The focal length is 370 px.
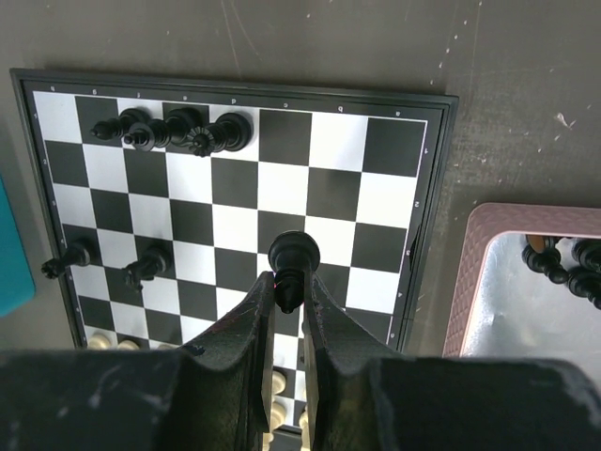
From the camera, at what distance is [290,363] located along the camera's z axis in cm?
31.7

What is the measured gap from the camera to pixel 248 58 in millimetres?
251

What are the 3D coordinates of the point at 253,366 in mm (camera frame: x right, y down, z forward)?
(-9, 26, 68)

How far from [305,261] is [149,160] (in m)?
0.173

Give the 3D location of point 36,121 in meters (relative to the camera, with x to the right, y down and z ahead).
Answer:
(-0.205, -0.083, 0.282)

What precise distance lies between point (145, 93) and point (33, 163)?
0.408 ft

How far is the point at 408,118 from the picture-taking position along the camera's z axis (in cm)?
22.5

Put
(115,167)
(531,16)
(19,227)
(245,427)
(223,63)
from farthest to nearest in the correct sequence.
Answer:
(19,227), (115,167), (223,63), (531,16), (245,427)

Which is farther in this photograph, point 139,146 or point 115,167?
point 115,167

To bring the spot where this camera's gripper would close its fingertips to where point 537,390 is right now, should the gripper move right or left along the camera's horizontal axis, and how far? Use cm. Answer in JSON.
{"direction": "right", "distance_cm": 2.5}

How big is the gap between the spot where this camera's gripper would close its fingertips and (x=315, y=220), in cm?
11.7

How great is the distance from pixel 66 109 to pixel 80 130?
0.017m

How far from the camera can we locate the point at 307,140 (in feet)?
0.795

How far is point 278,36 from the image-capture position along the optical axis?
0.242m

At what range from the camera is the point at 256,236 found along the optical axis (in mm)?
277

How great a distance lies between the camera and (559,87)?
220mm

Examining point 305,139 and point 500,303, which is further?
point 500,303

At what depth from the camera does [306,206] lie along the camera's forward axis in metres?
0.260

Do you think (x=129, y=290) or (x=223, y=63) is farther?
(x=129, y=290)

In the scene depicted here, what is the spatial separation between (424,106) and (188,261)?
8.24 inches

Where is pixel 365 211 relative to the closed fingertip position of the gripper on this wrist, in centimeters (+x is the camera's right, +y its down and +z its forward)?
(4.8, -3.2, 10.3)

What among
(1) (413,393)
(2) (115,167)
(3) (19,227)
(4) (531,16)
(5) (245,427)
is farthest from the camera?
(3) (19,227)

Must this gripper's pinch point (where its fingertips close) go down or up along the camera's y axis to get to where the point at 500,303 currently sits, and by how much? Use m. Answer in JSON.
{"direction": "down", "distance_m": 0.037}

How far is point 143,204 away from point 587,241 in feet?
1.049

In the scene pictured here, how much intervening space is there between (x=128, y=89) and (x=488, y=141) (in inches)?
9.76

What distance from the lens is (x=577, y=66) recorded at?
8.42 inches

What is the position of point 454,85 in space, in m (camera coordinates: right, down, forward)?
(0.097, -0.091, 0.231)
